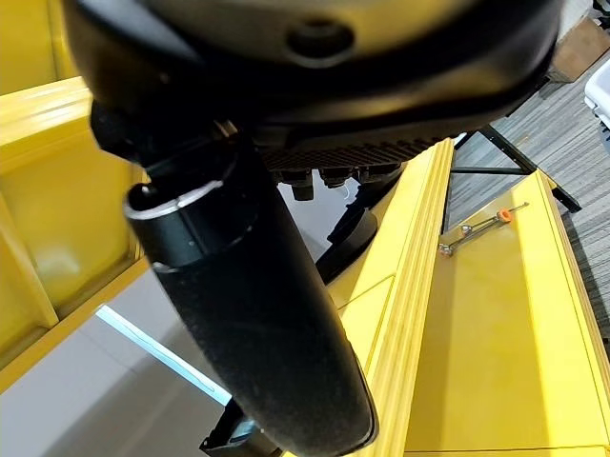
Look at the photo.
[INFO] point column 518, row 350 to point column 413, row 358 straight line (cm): 35.9
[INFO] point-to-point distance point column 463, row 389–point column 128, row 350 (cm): 91.2
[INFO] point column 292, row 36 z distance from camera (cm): 4.3
